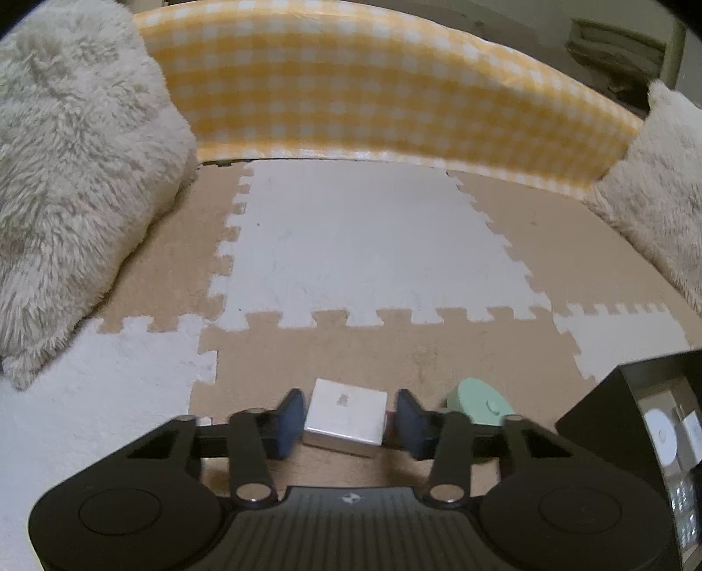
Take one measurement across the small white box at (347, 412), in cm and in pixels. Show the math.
Physical size: about 3.6 cm
Endpoints: (339, 452), (353, 386)
Apparent size = sqrt((353 - 339)^2 + (452 - 386)^2) = 67 px
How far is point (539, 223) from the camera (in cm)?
38.3
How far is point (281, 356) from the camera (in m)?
0.20
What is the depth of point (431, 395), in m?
0.20
